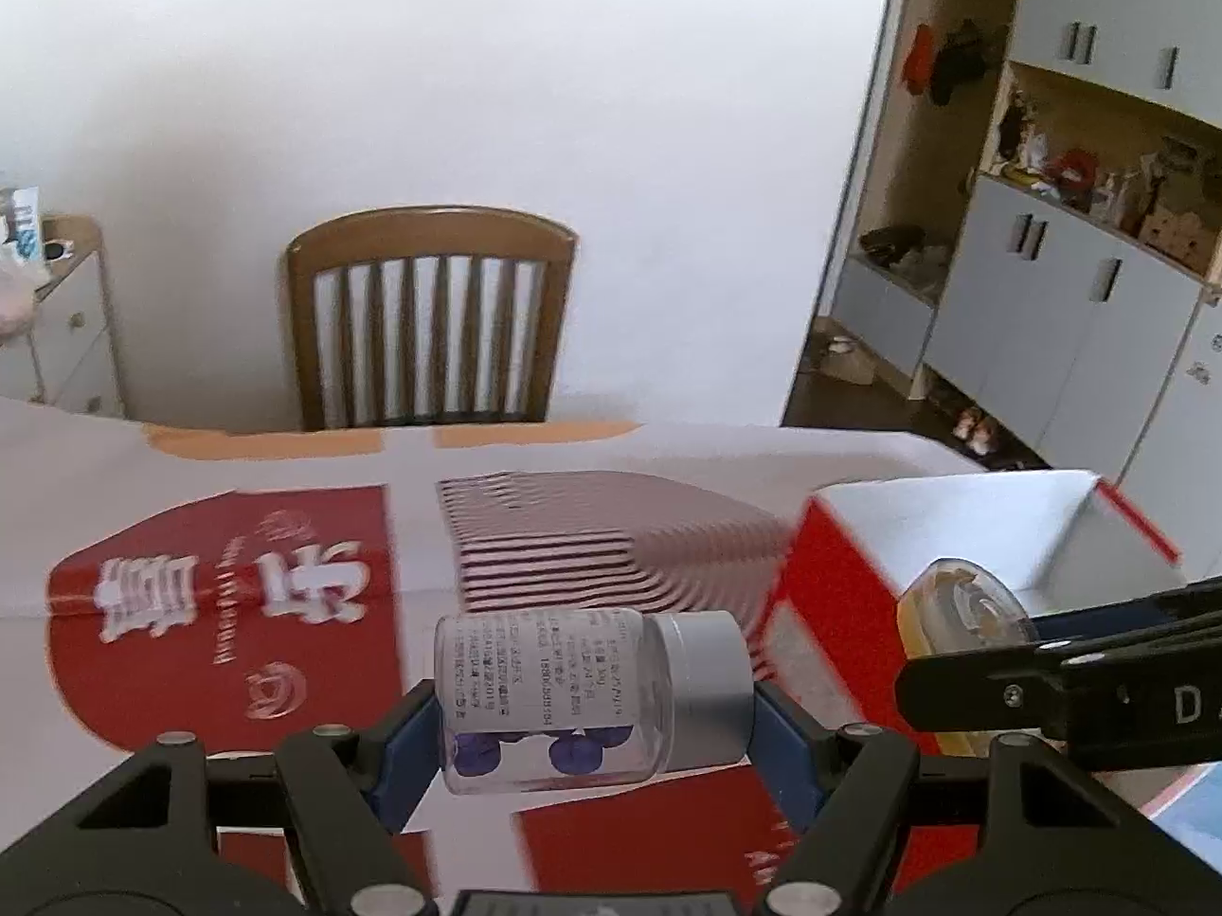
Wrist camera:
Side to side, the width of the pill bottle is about 3.9 cm.
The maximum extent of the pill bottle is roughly 6.3 cm.
